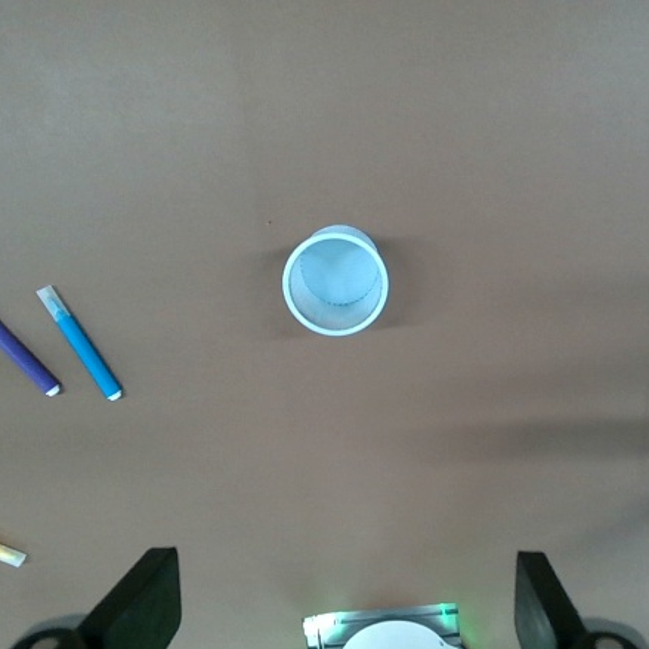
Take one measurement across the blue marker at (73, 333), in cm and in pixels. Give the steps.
Real span: about 13.5 cm
Endpoints: (43, 287), (118, 399)
Span in pixels = sqrt((118 - 43)^2 + (399 - 287)^2) = 135 px
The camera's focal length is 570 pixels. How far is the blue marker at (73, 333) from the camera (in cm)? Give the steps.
Depth = focal length * real span / span in pixels = 570 * 13.5 / 135 = 57.0 cm
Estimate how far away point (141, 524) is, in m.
0.67
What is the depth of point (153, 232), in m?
0.56
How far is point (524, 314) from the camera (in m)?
0.60
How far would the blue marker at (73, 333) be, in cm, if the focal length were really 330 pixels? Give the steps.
Depth = focal length * real span / span in pixels = 330 * 13.5 / 135 = 33.0 cm
